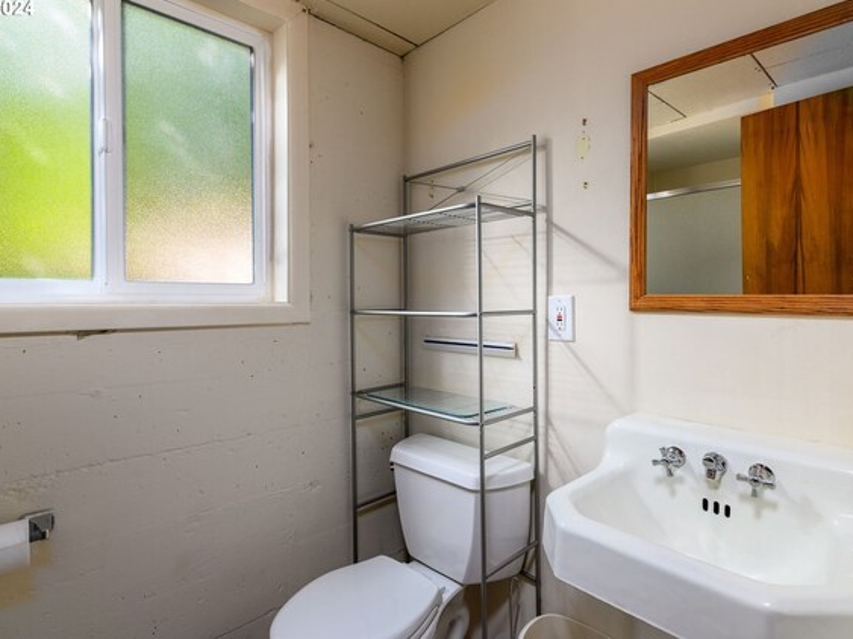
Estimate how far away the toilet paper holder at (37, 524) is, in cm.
110.7
